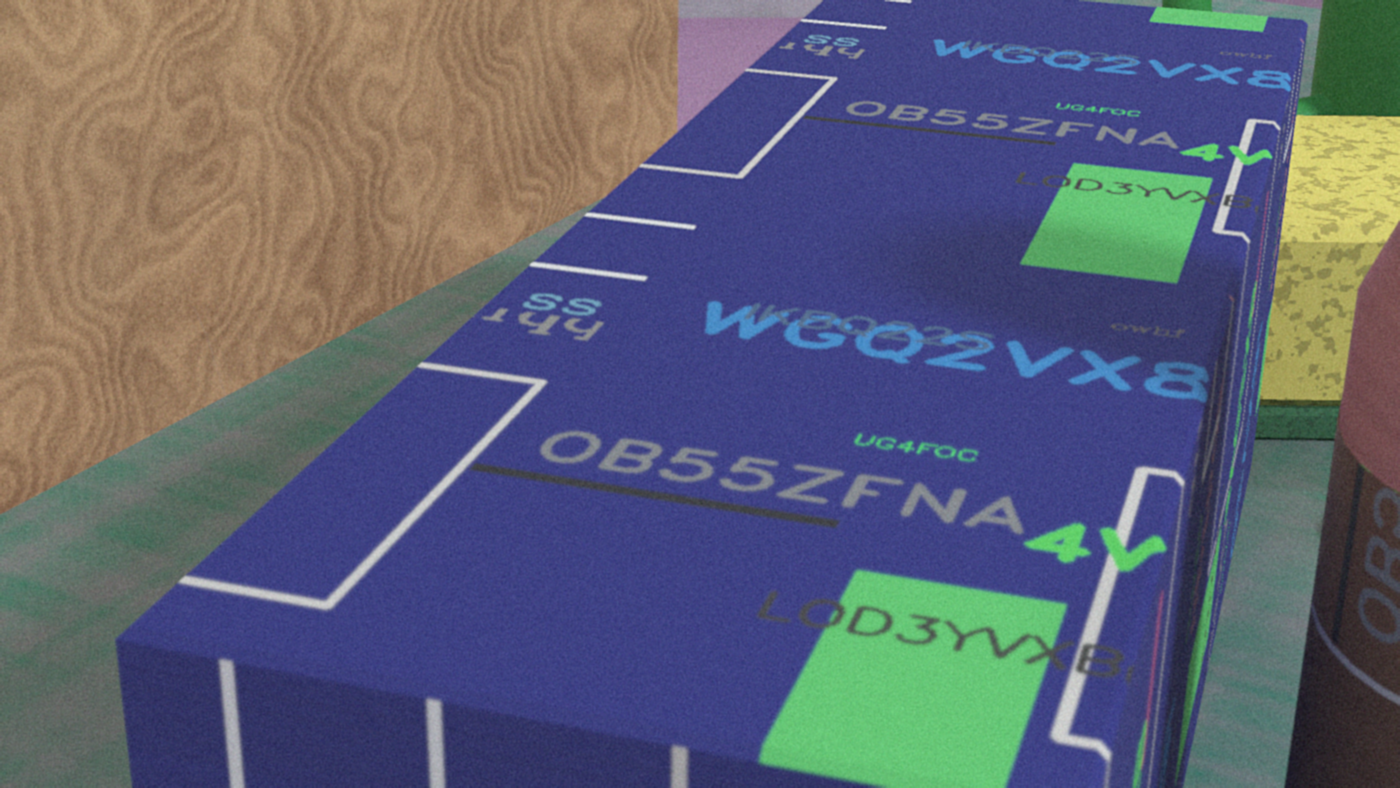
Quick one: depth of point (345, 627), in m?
0.162
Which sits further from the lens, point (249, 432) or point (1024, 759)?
point (249, 432)
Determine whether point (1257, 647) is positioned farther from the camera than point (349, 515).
yes
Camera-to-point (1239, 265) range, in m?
0.234
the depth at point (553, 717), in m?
0.152
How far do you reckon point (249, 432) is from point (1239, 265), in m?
0.189
